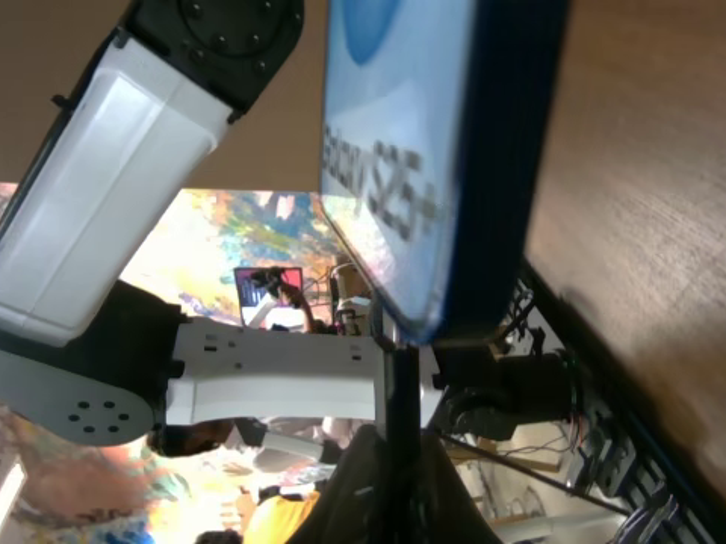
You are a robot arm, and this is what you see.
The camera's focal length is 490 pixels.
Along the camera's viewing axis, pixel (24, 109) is 0.75 metres out.
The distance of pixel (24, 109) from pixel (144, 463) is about 2.94 metres.
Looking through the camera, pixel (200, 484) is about 3.31 metres away.
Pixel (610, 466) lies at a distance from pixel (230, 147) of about 0.66 metres.
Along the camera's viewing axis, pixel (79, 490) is 3.17 metres out.
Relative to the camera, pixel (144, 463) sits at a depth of 3.17 metres.
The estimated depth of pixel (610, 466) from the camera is 0.37 metres.
